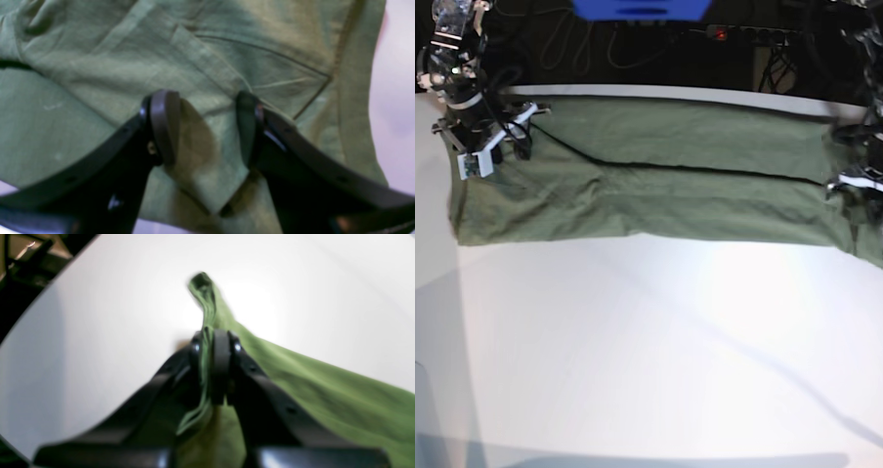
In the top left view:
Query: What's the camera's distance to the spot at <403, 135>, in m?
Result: 0.107m
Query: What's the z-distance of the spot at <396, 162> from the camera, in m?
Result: 0.107m
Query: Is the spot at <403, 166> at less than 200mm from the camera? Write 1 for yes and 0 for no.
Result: 1
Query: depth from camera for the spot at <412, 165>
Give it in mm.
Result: 105mm
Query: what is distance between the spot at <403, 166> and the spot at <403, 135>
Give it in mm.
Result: 19mm
